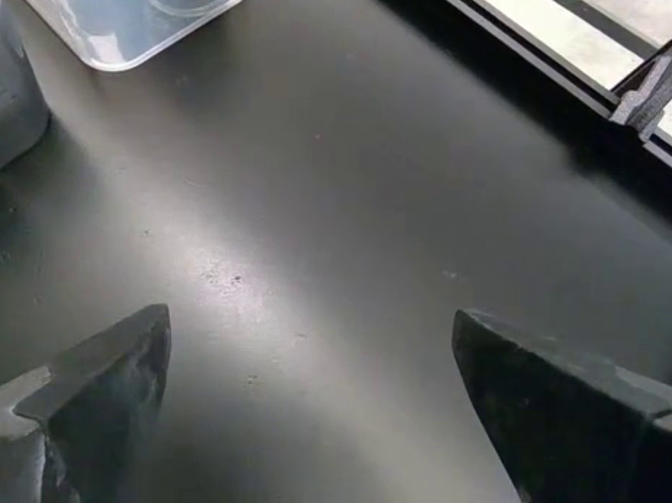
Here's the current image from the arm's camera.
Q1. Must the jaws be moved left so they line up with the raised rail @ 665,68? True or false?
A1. false

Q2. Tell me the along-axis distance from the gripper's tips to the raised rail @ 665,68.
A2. 195 millimetres

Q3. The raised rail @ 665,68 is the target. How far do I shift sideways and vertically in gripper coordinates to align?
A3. 216 millimetres to the right; 56 millimetres up

